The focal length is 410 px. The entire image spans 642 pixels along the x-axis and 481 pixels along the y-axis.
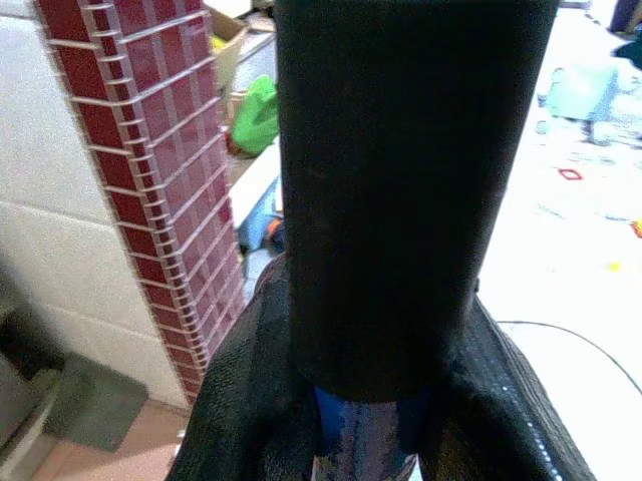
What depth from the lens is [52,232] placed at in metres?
0.551

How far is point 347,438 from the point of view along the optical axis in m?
0.065

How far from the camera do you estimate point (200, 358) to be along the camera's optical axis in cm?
62.4

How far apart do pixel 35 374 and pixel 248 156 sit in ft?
2.062

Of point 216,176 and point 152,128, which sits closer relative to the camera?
point 152,128

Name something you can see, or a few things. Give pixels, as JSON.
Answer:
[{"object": "black end cap", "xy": [391, 199]}]

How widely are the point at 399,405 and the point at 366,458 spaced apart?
1.3cm

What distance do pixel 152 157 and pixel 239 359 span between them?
38.6cm

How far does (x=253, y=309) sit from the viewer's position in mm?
69

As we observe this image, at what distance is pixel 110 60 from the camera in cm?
33.4

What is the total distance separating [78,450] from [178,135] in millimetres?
712

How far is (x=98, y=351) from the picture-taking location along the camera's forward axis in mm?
783

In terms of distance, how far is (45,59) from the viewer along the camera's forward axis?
1.183ft

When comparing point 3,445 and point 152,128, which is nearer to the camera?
point 152,128

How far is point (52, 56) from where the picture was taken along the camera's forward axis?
349 mm

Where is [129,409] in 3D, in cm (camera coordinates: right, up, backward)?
(-38.9, -35.7, -81.3)

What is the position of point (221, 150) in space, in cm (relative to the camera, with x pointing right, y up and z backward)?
(-13.4, 10.9, -53.6)

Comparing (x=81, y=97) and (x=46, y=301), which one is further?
(x=46, y=301)
